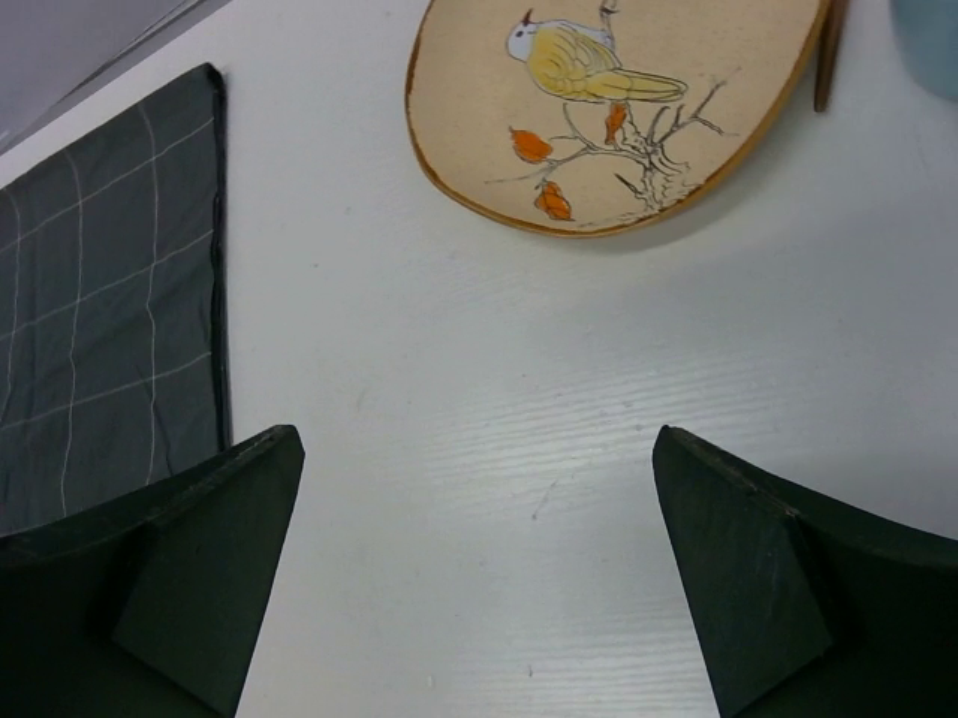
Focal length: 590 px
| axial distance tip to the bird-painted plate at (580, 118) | 192 millimeters |
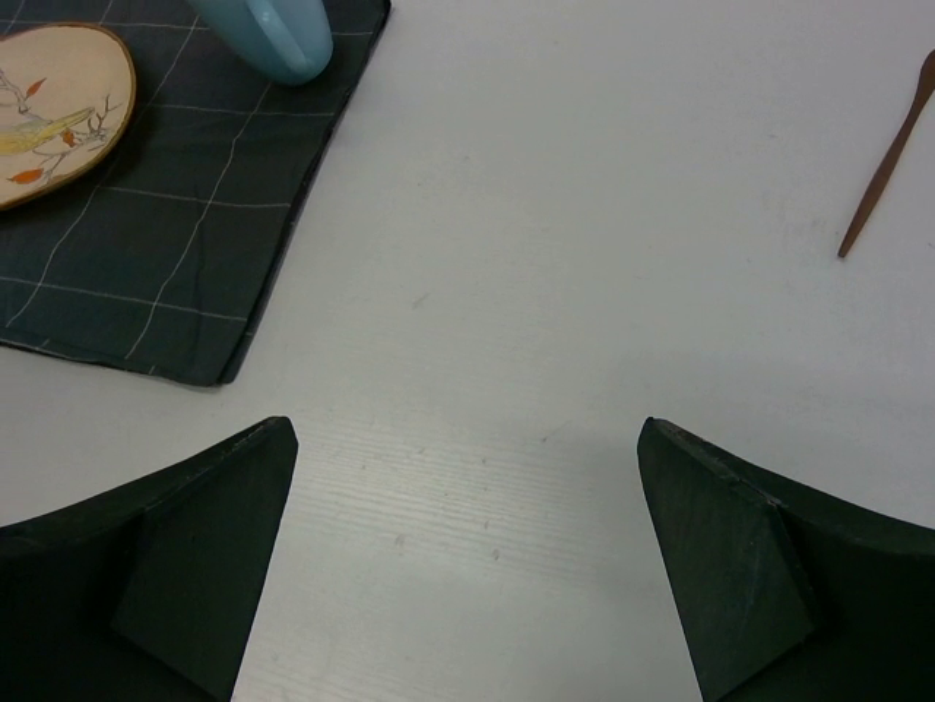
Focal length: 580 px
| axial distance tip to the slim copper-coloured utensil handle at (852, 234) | 201 millimeters |
